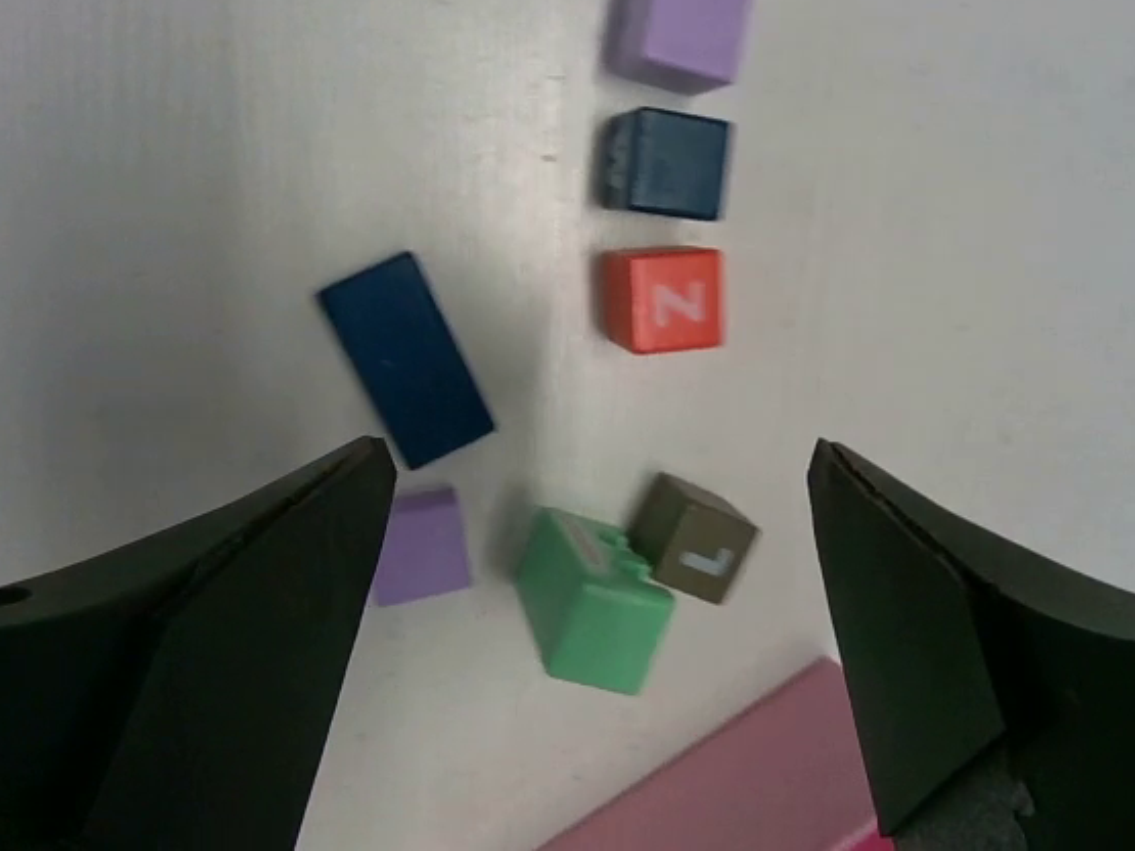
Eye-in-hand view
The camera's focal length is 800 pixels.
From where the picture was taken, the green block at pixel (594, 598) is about 21.6 centimetres away.
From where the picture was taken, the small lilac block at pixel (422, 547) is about 24.5 centimetres away.
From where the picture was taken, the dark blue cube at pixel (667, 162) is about 23.0 centimetres away.
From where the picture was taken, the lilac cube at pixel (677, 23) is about 22.4 centimetres away.
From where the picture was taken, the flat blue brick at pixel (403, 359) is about 23.3 centimetres away.
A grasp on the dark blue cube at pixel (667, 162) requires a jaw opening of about 2.9 centimetres.
